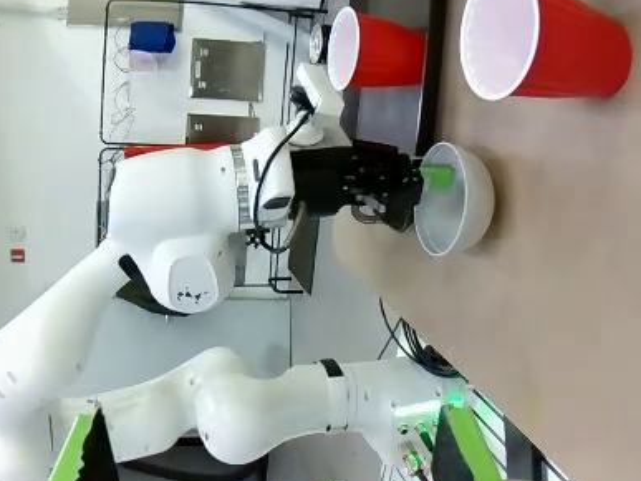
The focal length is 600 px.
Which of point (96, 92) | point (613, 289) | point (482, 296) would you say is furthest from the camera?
point (96, 92)

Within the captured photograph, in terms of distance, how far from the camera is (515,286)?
1.860 feet

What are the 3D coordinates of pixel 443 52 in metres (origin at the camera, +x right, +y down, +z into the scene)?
(0.148, -0.220, 0.683)

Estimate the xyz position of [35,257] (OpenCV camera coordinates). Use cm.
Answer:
(-224.9, 13.1, 442.0)

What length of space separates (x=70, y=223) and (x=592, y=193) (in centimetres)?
453.4

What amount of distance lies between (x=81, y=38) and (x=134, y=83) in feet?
1.801

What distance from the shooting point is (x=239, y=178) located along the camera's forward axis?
474mm

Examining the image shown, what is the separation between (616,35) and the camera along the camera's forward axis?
1.253 feet

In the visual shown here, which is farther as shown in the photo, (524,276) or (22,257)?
(22,257)

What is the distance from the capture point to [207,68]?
446.0 cm

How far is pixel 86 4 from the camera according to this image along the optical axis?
4127 millimetres

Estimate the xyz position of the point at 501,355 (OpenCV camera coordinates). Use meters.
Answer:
(0.186, 0.115, 0.592)

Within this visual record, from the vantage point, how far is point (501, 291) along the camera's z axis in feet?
1.946

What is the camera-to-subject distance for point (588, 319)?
1.496 ft

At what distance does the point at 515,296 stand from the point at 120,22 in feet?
14.339

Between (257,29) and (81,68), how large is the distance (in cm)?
138.5

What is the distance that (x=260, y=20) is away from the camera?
4466 mm

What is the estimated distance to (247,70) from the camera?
4535mm

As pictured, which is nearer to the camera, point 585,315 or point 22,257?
point 585,315

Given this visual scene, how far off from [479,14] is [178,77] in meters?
4.310

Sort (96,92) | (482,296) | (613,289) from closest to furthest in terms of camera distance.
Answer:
1. (613,289)
2. (482,296)
3. (96,92)

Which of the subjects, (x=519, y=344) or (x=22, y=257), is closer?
(x=519, y=344)

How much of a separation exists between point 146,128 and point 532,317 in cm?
427.9
